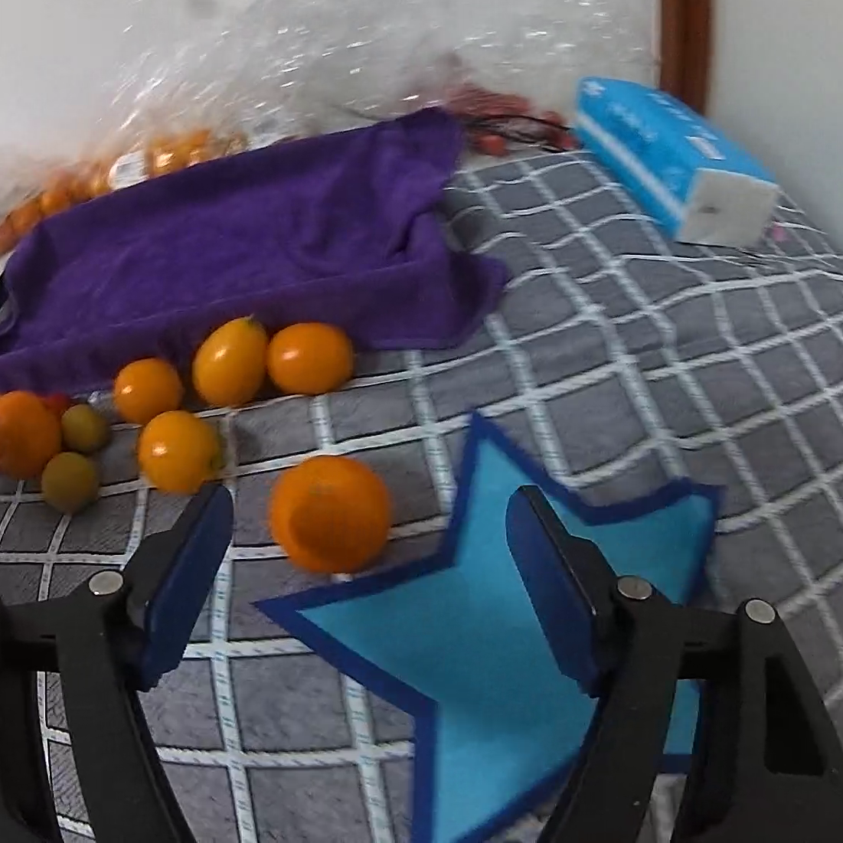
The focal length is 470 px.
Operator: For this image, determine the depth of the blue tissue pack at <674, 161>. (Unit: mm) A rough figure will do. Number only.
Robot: 217
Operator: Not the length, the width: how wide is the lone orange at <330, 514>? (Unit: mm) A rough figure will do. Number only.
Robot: 40
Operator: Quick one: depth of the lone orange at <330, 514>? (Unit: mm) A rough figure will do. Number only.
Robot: 139
